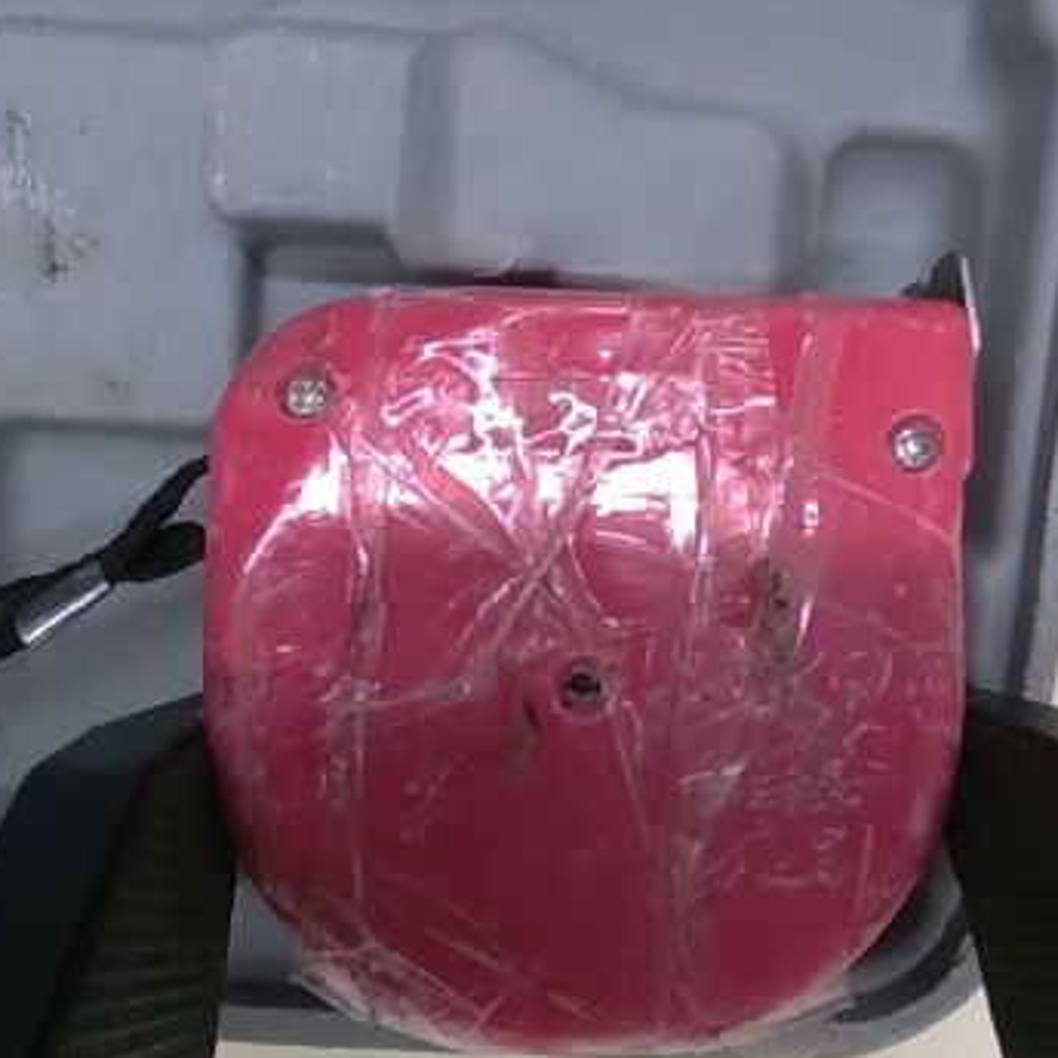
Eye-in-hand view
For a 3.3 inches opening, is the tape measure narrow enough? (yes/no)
yes
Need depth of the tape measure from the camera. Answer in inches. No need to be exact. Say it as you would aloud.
three inches
